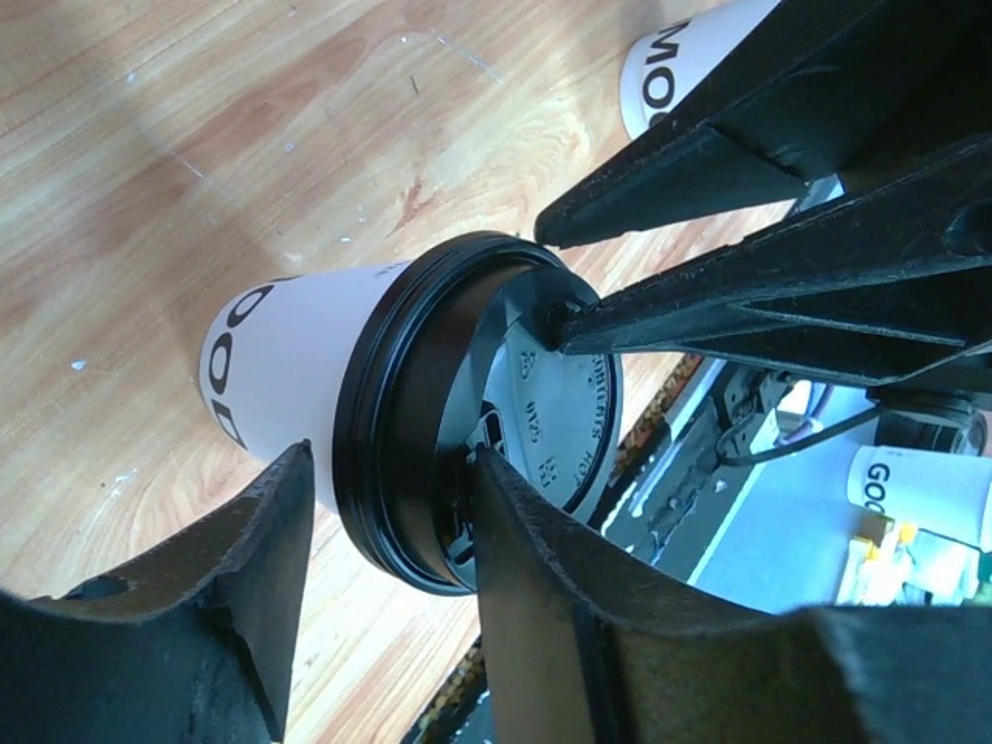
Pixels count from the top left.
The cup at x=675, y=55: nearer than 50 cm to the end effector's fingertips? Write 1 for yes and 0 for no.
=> 1
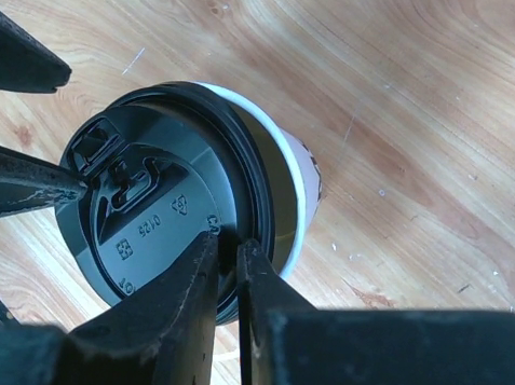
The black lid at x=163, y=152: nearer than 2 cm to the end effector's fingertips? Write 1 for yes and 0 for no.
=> 0
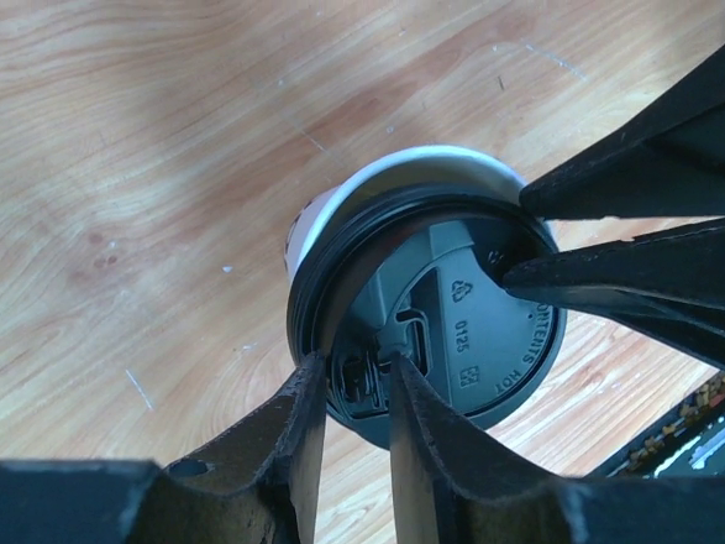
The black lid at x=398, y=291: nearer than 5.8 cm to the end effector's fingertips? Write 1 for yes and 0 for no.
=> 1
